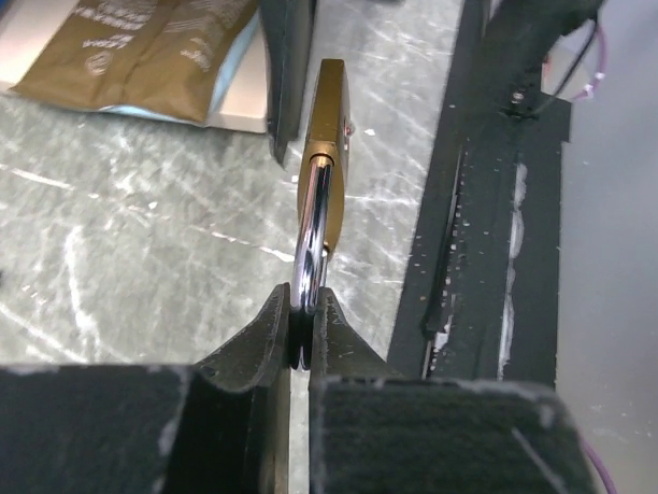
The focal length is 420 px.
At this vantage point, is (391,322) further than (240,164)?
No

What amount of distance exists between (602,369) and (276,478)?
0.428m

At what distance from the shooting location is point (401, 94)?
0.503m

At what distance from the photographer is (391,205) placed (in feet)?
1.451

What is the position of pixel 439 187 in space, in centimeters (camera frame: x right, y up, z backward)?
(12.1, 6.5, -46.4)

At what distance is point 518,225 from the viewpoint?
17.68 inches

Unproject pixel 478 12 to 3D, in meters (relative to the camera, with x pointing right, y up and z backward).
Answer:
(0.209, 0.327, -0.583)

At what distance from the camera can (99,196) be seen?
1.316 feet

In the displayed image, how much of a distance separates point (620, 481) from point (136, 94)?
0.551 metres

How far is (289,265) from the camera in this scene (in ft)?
1.316

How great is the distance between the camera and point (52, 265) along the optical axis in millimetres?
370

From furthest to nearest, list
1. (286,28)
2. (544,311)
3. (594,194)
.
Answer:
(594,194), (544,311), (286,28)

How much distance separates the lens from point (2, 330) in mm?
344

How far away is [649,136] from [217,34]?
1.740 feet

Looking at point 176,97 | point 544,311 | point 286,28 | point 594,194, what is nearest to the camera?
point 286,28

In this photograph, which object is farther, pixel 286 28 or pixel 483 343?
pixel 483 343

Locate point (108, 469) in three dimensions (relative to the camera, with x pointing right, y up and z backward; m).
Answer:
(-0.016, -0.016, -0.030)

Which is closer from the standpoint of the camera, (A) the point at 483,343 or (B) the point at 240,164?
(A) the point at 483,343

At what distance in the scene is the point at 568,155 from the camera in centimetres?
49.6

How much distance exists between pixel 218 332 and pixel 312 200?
10.44 inches

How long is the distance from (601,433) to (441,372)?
153 millimetres

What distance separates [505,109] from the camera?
50.6 centimetres

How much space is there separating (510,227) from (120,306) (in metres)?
0.390
